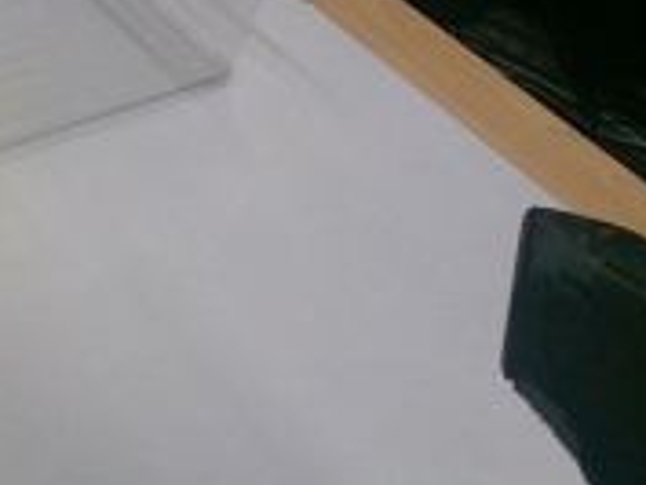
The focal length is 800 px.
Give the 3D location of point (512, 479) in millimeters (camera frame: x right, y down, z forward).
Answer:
(57, 74, 270)

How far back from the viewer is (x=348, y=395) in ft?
0.865

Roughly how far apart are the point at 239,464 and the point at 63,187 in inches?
4.50

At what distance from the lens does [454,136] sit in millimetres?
385

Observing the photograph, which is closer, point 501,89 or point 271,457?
point 271,457

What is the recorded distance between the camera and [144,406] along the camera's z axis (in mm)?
230

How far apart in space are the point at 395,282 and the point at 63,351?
0.129 metres

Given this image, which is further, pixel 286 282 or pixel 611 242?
pixel 286 282

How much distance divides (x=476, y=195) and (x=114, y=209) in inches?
6.41

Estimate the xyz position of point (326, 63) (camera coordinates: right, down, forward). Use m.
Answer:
(0.001, -0.086, 0.386)

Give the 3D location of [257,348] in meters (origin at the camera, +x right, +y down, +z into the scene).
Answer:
(-0.022, 0.034, 0.261)

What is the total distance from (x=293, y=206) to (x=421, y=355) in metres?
0.073

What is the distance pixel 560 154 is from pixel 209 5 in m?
0.219

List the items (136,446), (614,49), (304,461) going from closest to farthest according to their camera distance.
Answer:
1. (136,446)
2. (304,461)
3. (614,49)

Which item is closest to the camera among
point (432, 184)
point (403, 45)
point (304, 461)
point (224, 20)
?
point (304, 461)

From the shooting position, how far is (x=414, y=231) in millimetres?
329

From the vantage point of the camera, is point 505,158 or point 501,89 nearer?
point 505,158

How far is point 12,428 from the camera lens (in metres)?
0.209

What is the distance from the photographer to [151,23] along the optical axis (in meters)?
0.276

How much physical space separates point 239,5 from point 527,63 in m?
1.698

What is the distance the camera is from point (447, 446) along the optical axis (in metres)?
0.267

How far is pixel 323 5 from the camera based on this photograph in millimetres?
454

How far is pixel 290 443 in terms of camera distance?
243mm
